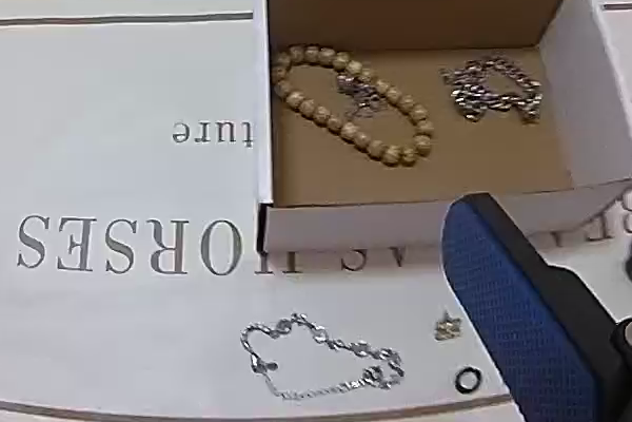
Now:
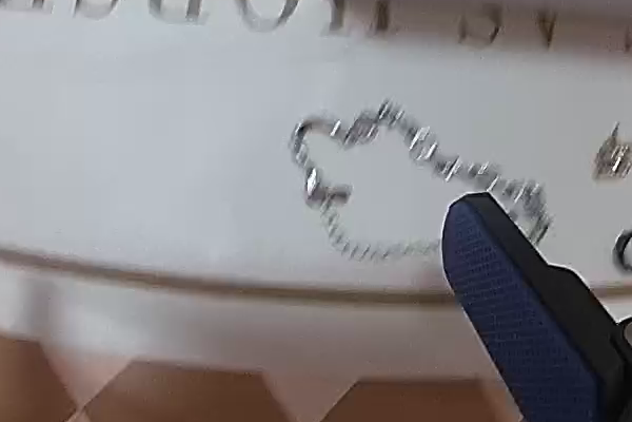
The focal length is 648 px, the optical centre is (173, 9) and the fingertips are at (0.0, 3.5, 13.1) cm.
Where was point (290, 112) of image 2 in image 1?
[238, 323]
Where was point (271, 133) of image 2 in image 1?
[228, 334]
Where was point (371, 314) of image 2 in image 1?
out of view
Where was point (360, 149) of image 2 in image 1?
[282, 339]
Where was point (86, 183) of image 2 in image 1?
[122, 370]
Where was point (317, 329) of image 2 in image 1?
out of view
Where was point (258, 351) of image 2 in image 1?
out of view
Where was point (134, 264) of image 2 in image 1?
[153, 413]
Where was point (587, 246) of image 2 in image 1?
[436, 380]
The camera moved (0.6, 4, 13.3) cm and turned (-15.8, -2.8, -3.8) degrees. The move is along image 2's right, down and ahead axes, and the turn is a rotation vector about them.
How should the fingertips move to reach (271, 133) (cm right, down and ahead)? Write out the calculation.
Same point in image 1: (228, 334)
Lens distortion: too large to triangulate
Depth by eye: about 17.4 cm
Right of the camera = (x - centre x) * depth / focal length = (271 - 173) * 17.4 / 648 = 2.6 cm
Down from the camera = (y - centre y) * depth / focal length = (133 - 9) * 17.4 / 648 = 3.3 cm
From the fingertips = (right, down, depth) - fingertips = (2.6, 3.3, 17.4) - (0.0, 3.5, 13.1) = (2.6, -0.2, 4.3) cm
Between the fingers? no
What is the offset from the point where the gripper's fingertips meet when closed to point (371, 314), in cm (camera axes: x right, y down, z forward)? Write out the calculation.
Same point in image 1: out of view, so can't triangulate
Depth by eye: about 15.3 cm
Right of the camera: about 5.3 cm
Down from the camera: about 8.1 cm
From the fingertips = (right, down, depth) - fingertips = (5.3, 8.1, 15.3) - (0.0, 3.5, 13.1) = (5.3, 4.6, 2.2) cm
Between the fingers? no
